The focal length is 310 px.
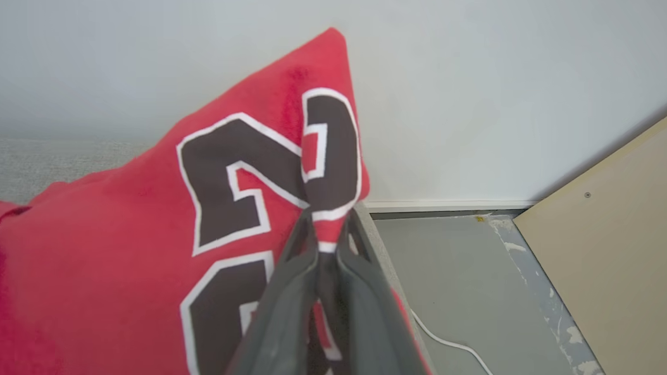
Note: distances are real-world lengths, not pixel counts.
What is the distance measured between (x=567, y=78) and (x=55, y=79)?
65.8cm

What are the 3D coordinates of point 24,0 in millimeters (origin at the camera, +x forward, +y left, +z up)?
(255, 256, 155)

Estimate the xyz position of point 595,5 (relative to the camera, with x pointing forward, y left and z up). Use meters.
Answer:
(0.382, -0.329, 0.229)

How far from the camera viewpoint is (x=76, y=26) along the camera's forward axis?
0.280 m

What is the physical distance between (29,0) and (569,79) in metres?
0.650

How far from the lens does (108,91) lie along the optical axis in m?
0.335

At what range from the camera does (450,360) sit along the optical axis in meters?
0.546

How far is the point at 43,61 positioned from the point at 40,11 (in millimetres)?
50

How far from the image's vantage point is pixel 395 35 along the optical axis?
353 millimetres

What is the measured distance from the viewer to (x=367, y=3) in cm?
31.8

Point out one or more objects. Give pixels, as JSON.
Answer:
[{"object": "beige panel", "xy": [661, 260]}, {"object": "thin white cable", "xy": [485, 367]}, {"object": "garment", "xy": [92, 260]}]

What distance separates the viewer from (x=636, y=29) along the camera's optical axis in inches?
16.61

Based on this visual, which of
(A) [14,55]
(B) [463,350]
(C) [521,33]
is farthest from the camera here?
(B) [463,350]

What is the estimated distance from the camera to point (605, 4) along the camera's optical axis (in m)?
0.383

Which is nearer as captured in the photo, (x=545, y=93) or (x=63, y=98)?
(x=63, y=98)

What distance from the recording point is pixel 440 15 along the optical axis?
1.136ft

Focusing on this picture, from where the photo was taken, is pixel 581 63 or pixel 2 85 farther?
pixel 581 63

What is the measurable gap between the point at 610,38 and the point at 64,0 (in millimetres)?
642
